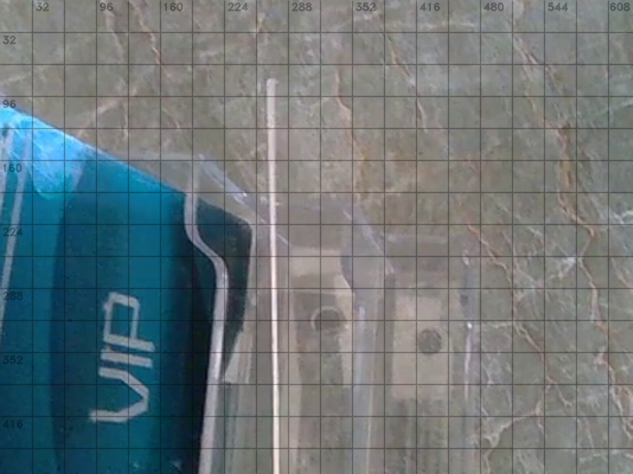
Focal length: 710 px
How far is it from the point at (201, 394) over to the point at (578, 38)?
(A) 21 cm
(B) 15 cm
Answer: (B)
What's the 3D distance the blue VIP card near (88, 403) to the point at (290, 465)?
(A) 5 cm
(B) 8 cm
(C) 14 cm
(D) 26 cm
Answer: (B)
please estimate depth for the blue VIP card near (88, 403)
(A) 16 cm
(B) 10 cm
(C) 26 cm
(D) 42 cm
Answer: (B)
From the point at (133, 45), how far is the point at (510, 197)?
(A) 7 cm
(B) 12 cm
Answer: (B)
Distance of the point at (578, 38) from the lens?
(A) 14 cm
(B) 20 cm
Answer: (B)
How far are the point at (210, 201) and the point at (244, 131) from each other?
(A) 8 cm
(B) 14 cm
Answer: (A)
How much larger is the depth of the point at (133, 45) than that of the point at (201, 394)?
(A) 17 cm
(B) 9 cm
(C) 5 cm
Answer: (B)
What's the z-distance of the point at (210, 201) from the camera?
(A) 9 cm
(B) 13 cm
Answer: (B)
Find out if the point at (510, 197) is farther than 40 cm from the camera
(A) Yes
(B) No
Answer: (B)
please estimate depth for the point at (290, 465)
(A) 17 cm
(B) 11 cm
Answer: (A)
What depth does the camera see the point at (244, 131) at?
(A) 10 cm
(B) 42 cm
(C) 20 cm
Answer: (C)
